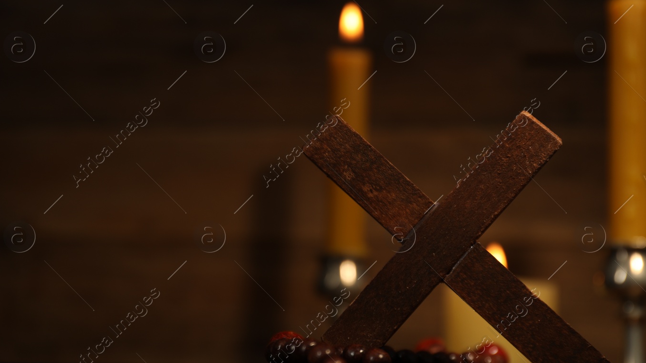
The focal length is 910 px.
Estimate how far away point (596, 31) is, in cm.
57.1
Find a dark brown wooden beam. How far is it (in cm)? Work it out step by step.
Pixel: (441, 233)
Edges: (338, 342), (541, 123)
Apparent size = √((541 - 338)² + (342 - 123)²) = 299 px
True size ≈ 11.3 cm
Depth = focal length × true size / apparent size = 910 × 11.3 / 299 = 34.4 cm
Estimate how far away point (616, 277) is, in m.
0.399
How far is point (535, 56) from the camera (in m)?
0.577
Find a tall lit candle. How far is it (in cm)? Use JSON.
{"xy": [631, 97], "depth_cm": 41.3}
